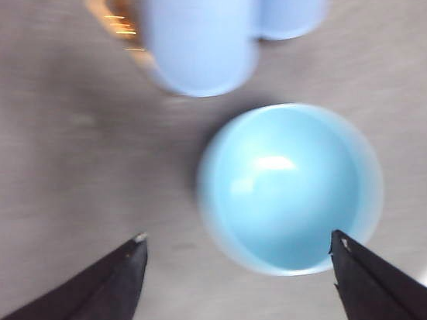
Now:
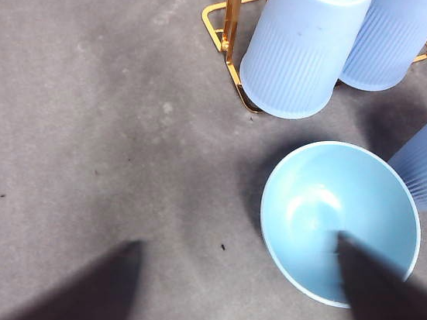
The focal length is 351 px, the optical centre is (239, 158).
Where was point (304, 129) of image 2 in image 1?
[236, 98]
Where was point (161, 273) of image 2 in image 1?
hidden
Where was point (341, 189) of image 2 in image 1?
[287, 150]
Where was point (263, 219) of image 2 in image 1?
[209, 212]
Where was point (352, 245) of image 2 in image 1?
on the gripper
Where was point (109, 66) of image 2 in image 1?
[6, 92]
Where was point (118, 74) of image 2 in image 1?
[19, 99]
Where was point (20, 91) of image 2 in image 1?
out of view
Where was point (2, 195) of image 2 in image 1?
out of view
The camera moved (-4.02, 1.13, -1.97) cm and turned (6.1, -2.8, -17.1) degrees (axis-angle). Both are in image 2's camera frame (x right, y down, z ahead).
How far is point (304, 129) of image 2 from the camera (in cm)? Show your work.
In image 1: (236, 98)
Lens distortion: small
Without the rotation = (236, 98) rotated by (-6.1, 2.8, 17.1) degrees = (265, 140)
Disparity in x = 265 − 304 = -39 px
Pixels from centre = 265 − 239 = 26 px
Depth = (focal length × move right − pixels from centre × move ahead) ÷ disparity = (351 × (-4.02) − 26 × (-1.97)) ÷ (-39) = (-1411.02 − (-51.22)) ÷ (-39) = -1359.8 ÷ (-39) = 34.9 cm
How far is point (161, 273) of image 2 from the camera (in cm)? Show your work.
In image 1: hidden, so can't triangulate
Depth ≈ 28.6 cm
